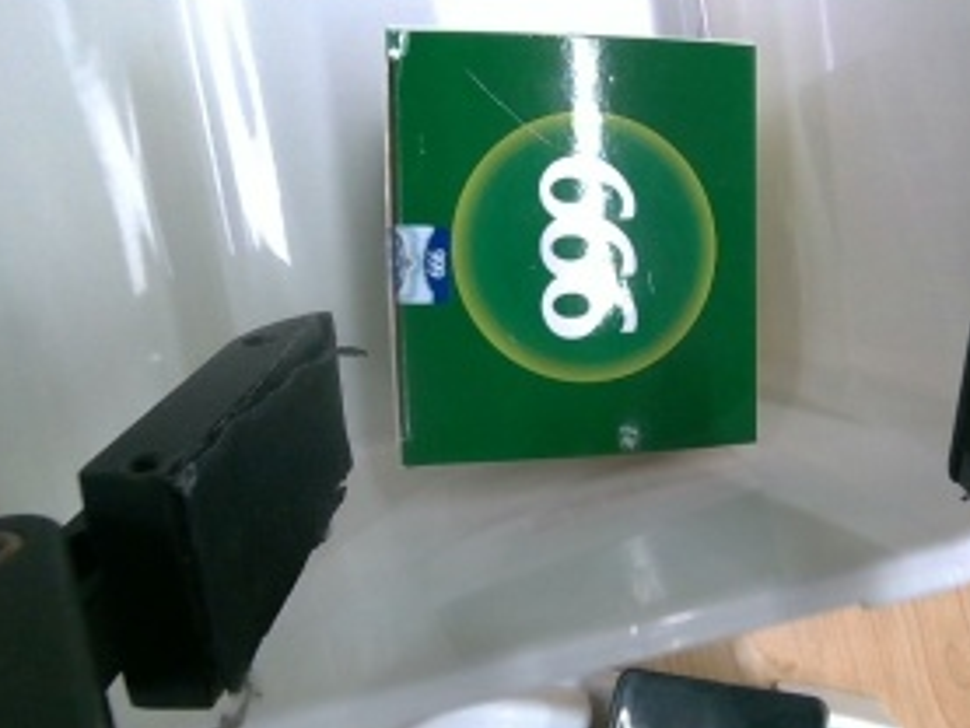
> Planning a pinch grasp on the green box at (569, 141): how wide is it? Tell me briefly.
The real width of the green box at (569, 141) is roughly 2.8 inches.
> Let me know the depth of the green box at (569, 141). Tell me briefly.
The distance from the camera to the green box at (569, 141) is 5.8 inches.
